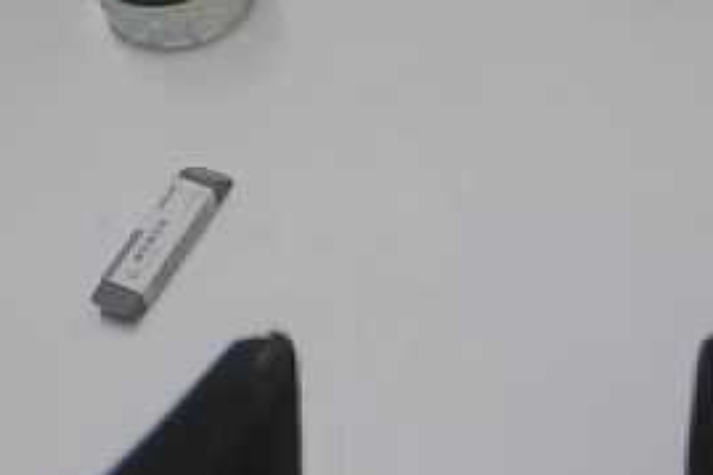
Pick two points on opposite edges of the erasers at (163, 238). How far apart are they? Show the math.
Physical size ≈ 6.2 cm
Opposite edges: (108, 316), (213, 169)
Size in pixels = sqrt((213 - 108)^2 + (316 - 169)^2) = 181 px
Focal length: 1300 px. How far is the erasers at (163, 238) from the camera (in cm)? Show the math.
Distance from the camera = focal length * physical size / size in pixels = 1300 * 6.2 / 181 = 44.5 cm
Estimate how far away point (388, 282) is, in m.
0.429
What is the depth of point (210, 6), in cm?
49.4
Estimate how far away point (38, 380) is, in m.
0.407
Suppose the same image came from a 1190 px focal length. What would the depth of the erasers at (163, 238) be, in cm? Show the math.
Distance from the camera = focal length * physical size / size in pixels = 1190 * 6.2 / 181 = 40.8 cm
